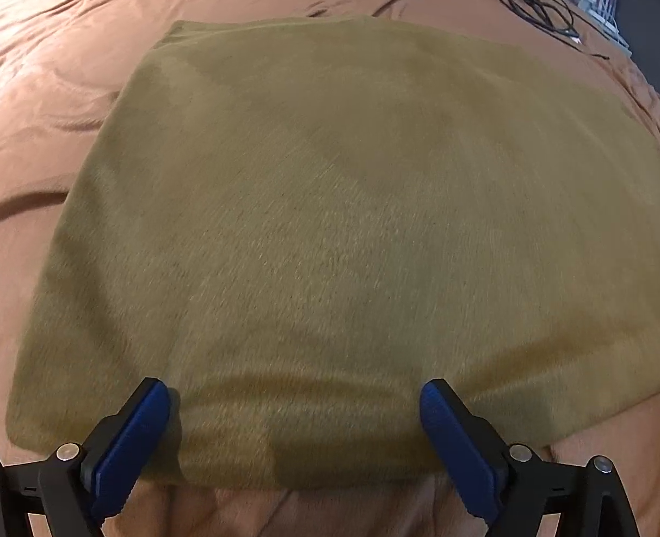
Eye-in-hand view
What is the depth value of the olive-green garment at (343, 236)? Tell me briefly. The range from the camera to the olive-green garment at (343, 236) is 0.130 m.
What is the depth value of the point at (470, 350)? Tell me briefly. The range from the camera to the point at (470, 350) is 0.118 m.
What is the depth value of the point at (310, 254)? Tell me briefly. The range from the camera to the point at (310, 254) is 0.125 m.
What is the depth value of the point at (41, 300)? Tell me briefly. The range from the camera to the point at (41, 300) is 0.098 m.
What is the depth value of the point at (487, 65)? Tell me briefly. The range from the camera to the point at (487, 65) is 0.221 m.
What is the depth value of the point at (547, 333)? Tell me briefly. The range from the camera to the point at (547, 333) is 0.123 m.
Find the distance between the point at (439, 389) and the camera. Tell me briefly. The point at (439, 389) has a depth from the camera of 0.095 m.
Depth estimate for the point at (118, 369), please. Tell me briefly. Relative to the camera, the point at (118, 369) sits at a depth of 0.099 m.
